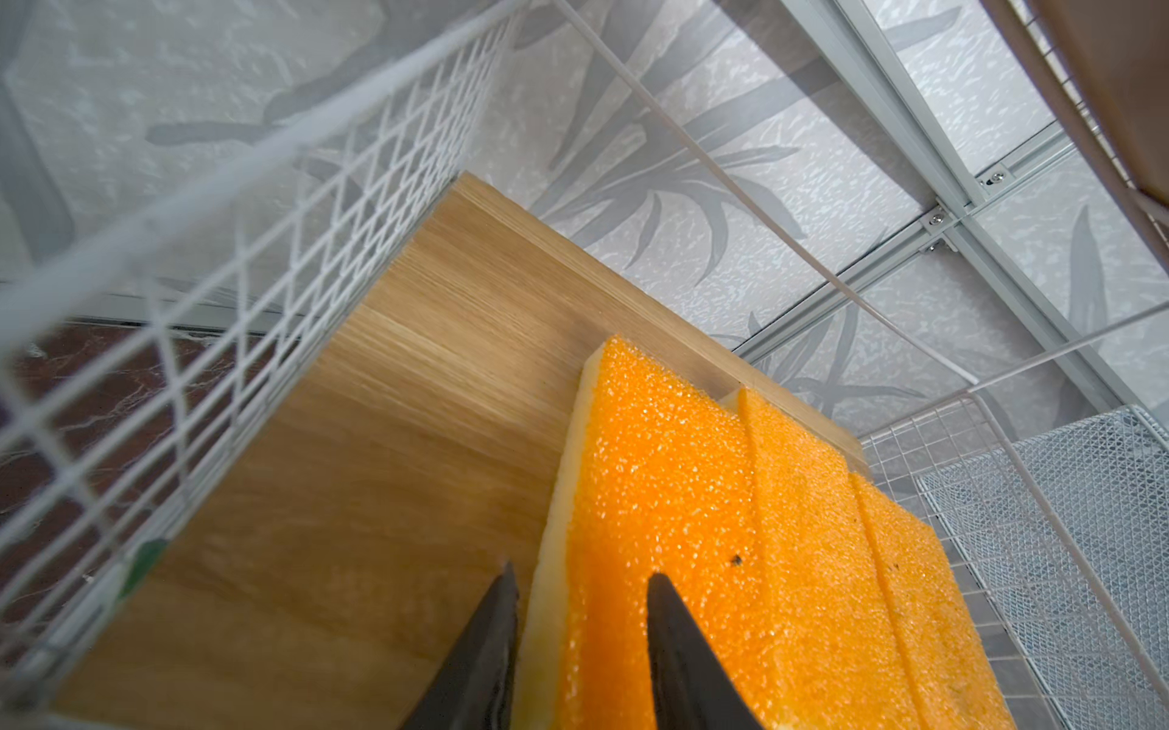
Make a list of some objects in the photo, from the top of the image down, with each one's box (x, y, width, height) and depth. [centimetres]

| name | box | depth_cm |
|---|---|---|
| orange sponge | [556, 339, 212, 391] | 12.9 |
| orange sponge | [738, 389, 180, 339] | 13.2 |
| orange sponge | [852, 474, 162, 256] | 15.7 |

